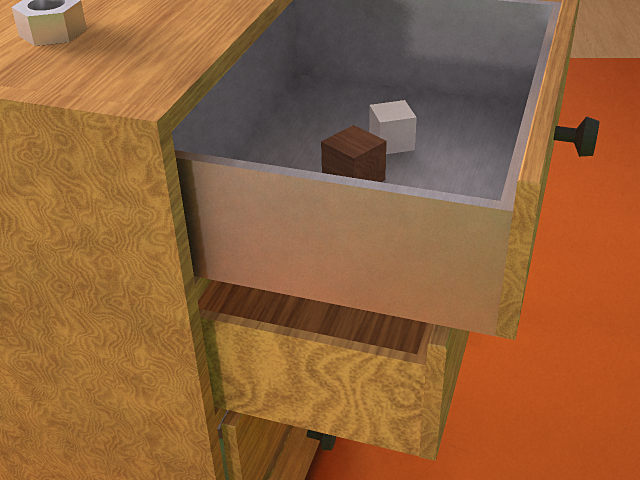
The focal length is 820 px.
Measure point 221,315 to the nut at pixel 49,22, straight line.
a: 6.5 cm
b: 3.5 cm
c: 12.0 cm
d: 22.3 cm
d: 22.3 cm
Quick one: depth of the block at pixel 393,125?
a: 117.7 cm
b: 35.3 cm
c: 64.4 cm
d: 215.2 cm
c: 64.4 cm
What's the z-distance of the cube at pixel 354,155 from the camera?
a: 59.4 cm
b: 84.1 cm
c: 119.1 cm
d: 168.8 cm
a: 59.4 cm
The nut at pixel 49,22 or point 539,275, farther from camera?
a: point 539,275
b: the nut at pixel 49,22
a: point 539,275
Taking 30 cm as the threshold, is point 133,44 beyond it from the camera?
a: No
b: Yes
b: Yes
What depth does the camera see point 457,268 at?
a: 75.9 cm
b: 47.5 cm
b: 47.5 cm
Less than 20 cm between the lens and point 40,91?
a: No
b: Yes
a: No
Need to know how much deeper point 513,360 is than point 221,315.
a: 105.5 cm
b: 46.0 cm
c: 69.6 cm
b: 46.0 cm
